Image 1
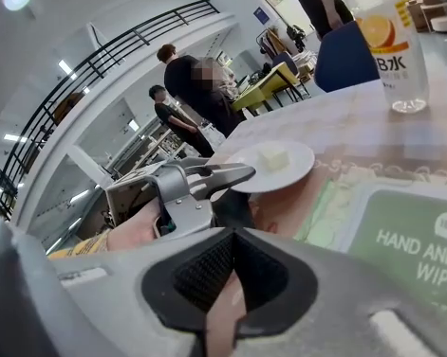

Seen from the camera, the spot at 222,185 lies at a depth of 17.6 cm.
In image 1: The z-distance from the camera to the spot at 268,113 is 41.5 cm.
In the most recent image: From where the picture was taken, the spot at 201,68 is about 114.1 cm away.
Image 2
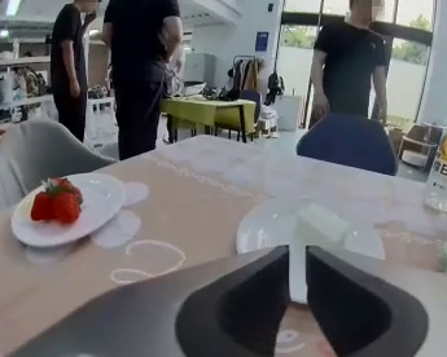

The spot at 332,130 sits 71.2 cm from the camera.
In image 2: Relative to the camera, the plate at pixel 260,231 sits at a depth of 20.4 cm.
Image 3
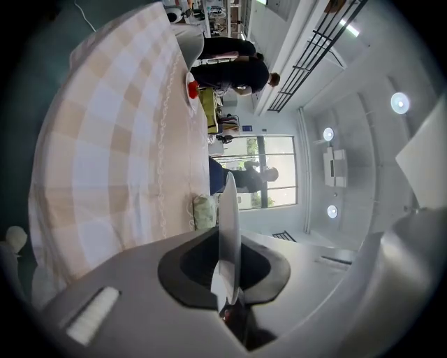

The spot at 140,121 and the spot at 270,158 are 519.7 cm apart.
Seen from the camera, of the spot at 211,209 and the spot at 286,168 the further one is the spot at 286,168.
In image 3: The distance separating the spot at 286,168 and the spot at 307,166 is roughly 103.4 cm.
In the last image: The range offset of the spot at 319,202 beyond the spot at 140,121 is 372.7 cm.
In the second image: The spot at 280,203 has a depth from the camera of 24.7 cm.
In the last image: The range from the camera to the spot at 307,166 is 415.5 cm.
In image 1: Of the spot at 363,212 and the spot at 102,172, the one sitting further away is the spot at 102,172.
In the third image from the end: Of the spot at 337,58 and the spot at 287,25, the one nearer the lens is the spot at 337,58.
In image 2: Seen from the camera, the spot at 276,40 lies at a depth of 351.6 cm.
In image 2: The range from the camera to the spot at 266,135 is 342.1 cm.
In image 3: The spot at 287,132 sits 436.8 cm from the camera.
